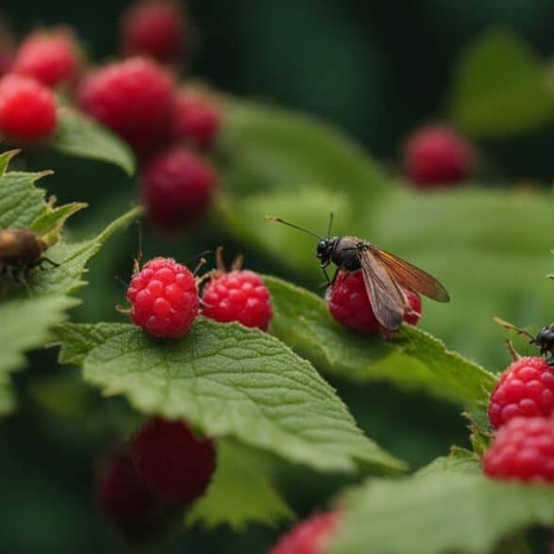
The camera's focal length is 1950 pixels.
In camera coordinates, the green leaf at column 225, row 389 has a depth of 0.331 metres.
